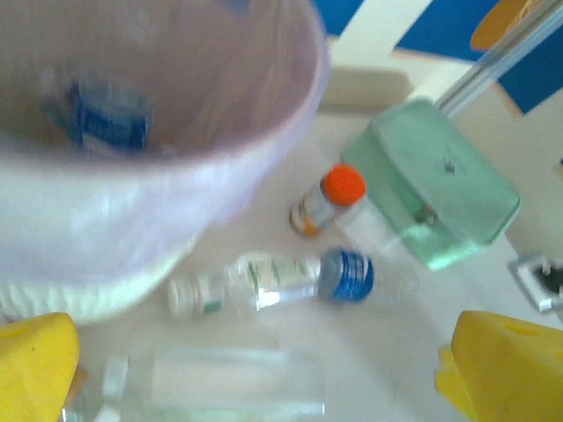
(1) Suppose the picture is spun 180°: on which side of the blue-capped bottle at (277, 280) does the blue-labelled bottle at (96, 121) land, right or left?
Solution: Right.
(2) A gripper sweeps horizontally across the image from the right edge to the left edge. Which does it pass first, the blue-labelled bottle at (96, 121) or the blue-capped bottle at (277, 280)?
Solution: The blue-capped bottle.
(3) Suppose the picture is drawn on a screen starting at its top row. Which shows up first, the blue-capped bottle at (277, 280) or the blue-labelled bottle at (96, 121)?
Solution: The blue-labelled bottle.
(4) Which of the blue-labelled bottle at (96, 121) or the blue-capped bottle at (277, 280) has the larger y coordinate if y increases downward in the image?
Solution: The blue-capped bottle.
